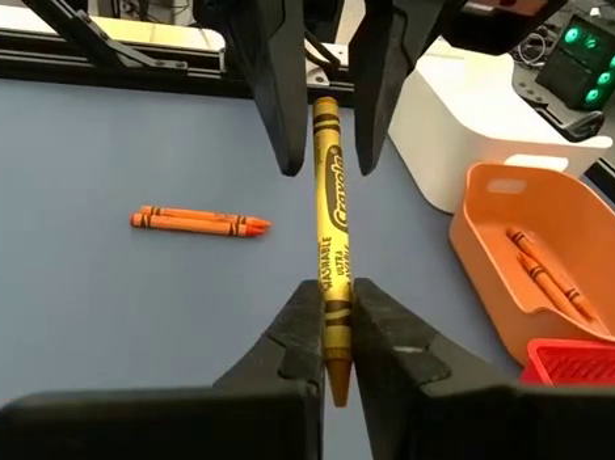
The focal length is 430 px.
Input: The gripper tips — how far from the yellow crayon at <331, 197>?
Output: approx. 32 millimetres
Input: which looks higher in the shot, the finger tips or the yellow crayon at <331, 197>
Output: the yellow crayon at <331, 197>
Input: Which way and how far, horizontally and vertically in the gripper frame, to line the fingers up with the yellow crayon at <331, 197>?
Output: 1 millimetre to the left, 24 millimetres up
